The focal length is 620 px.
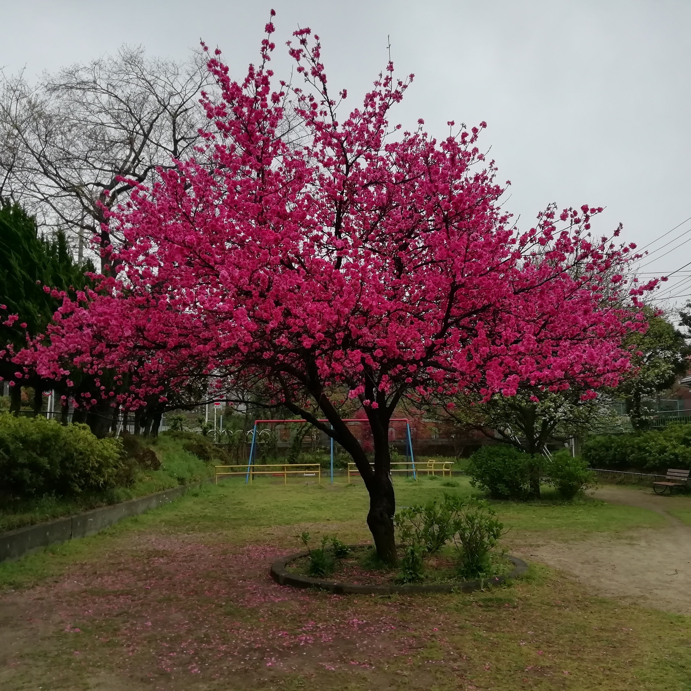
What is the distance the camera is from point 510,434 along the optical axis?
17969 millimetres

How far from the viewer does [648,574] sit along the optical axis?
736 cm

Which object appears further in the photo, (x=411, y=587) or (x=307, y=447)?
(x=307, y=447)

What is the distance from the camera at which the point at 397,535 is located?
949cm

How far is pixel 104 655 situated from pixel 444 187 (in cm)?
509

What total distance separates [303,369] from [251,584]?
2520 mm

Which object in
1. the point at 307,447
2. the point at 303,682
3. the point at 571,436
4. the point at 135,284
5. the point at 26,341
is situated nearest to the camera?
the point at 303,682

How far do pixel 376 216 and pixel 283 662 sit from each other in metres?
4.94

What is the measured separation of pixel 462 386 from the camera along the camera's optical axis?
6391 millimetres

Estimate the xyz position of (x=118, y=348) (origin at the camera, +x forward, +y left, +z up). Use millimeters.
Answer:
(6625, 2433, -31)

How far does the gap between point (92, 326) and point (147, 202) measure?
1538 mm

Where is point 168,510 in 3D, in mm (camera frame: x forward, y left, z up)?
(13172, 3773, -3528)

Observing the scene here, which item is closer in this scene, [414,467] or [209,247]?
[209,247]

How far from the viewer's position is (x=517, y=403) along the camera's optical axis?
47.7ft

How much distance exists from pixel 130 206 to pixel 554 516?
962 centimetres

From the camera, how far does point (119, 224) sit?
7.19 m

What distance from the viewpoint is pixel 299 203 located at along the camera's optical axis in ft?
23.9

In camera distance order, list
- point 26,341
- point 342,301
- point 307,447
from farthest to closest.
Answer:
point 307,447
point 26,341
point 342,301

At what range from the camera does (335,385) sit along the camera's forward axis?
7945mm

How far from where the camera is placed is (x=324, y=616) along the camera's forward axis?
5617 millimetres

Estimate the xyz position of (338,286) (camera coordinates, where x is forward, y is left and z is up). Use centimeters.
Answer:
(597, 7, 57)

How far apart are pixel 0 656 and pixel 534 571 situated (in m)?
5.43

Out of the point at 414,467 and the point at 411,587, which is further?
the point at 414,467
